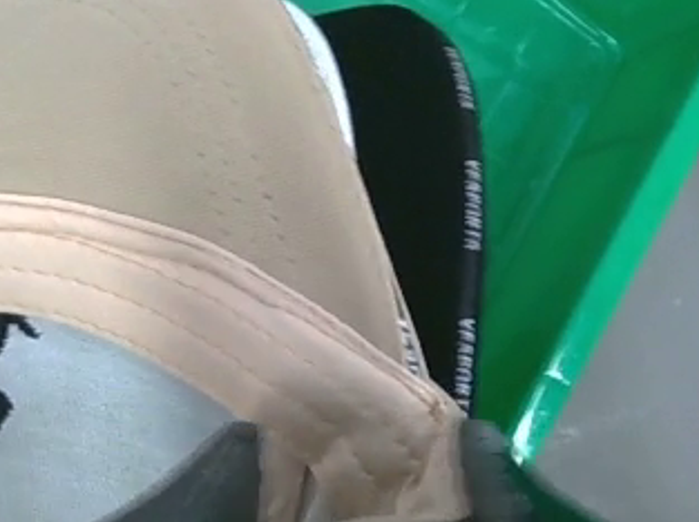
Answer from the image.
### distance camera the point at (x=467, y=442)
0.132 m

### What's the as-the-crow-flies distance from the point at (x=467, y=442) to the point at (x=119, y=226)?
0.066 m

### Work out which of the point at (x=195, y=32) and the point at (x=485, y=134) is closer to the camera.
the point at (x=195, y=32)

### Camera-to-point at (x=197, y=253) range?
0.142 m

### Report the point-to-point distance between the point at (x=197, y=253) and the point at (x=671, y=297).
0.227 m

### From this vantage point, how far off is the point at (x=119, y=226)?
0.143 m

